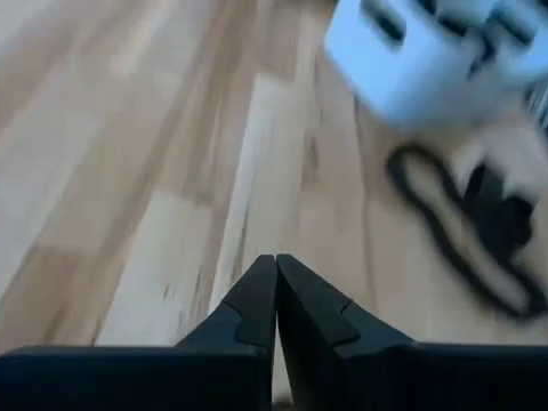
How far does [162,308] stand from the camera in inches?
6.65

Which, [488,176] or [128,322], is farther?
[488,176]

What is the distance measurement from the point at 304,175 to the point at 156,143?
0.325 feet

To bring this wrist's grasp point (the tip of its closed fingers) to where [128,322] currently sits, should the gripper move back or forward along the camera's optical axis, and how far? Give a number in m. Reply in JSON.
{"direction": "forward", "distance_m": 0.050}

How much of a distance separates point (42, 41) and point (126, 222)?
15.2cm

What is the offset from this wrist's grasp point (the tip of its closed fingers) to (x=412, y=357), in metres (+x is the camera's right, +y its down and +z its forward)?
(0.013, -0.005, -0.072)

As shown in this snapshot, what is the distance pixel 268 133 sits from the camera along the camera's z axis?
0.266 metres

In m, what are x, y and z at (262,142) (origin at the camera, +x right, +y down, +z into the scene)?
(-0.009, -0.044, 0.258)

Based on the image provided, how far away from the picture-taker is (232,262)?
196 mm

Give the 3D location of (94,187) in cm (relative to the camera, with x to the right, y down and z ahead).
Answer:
(-9.6, -0.9, 19.0)

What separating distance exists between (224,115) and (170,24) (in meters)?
0.108

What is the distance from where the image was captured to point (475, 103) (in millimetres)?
344

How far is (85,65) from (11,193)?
11.1cm

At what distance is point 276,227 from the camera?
0.220 meters

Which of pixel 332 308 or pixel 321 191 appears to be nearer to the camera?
pixel 332 308

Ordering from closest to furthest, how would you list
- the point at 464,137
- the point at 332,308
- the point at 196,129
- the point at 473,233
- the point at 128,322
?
the point at 332,308 < the point at 128,322 < the point at 196,129 < the point at 473,233 < the point at 464,137

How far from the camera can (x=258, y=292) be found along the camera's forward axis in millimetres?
78

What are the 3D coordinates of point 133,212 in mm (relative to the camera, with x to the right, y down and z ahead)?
(-75, 4, 191)

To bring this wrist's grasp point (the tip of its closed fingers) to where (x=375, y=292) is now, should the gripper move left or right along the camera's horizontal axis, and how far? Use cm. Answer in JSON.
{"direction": "right", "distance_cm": 5.7}

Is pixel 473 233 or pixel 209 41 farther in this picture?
pixel 209 41

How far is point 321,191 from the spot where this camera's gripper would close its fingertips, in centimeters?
14.8

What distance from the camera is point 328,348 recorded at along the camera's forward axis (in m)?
0.061

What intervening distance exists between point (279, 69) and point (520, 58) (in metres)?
0.252

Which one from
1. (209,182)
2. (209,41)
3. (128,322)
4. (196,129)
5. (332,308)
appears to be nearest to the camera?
(332,308)

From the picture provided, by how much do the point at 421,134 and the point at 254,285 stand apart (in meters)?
0.299

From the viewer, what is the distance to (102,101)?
22.7 centimetres

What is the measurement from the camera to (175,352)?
0.034 metres
